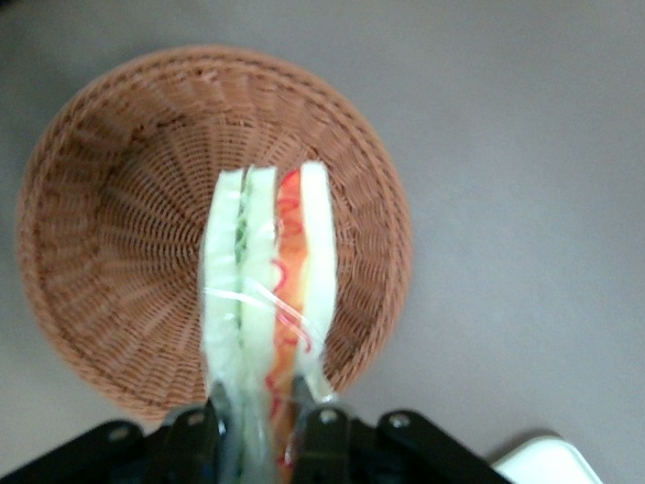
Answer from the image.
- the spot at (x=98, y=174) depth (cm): 33.6
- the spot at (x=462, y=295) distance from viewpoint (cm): 37.6
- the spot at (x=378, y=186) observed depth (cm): 31.4
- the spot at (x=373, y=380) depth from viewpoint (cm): 39.0
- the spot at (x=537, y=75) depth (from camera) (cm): 34.6
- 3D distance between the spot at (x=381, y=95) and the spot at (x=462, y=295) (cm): 18.5
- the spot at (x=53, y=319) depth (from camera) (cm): 31.9
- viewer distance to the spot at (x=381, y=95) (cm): 34.9
